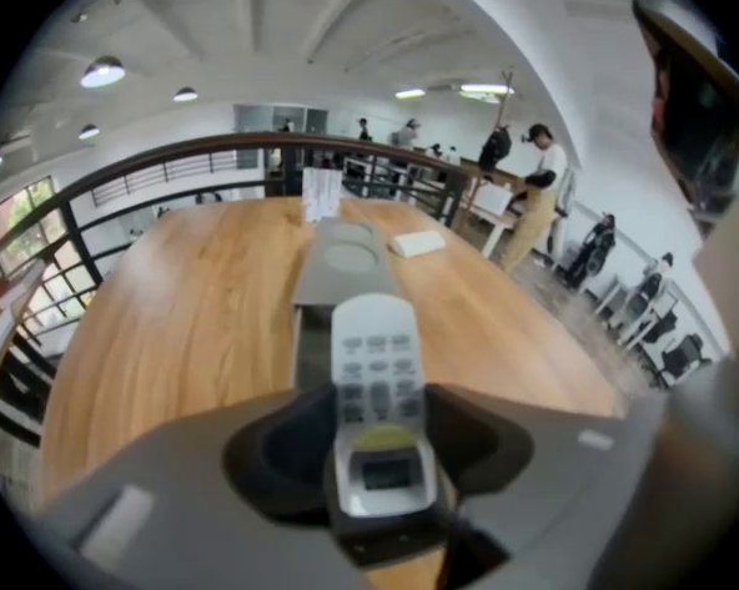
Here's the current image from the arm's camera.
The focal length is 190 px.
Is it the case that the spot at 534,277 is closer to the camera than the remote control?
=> No
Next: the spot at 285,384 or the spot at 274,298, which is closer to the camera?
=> The spot at 285,384
